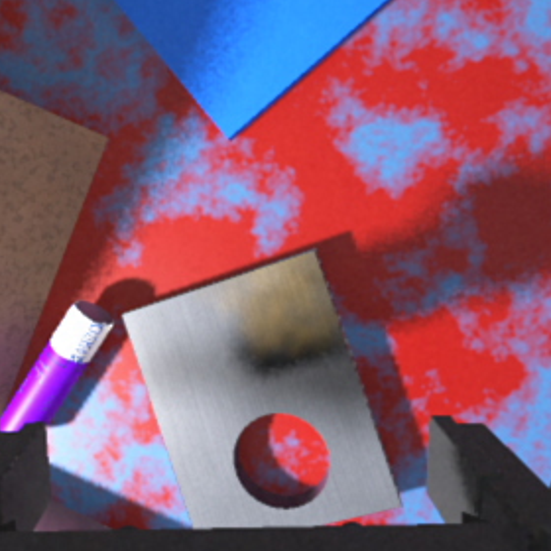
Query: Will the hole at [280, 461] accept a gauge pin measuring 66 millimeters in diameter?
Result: no
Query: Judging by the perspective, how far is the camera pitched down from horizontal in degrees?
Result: 82 degrees
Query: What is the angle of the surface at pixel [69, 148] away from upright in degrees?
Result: 29 degrees
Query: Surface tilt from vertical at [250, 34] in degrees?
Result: 90 degrees
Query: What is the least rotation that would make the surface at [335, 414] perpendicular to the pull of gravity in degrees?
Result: 0 degrees
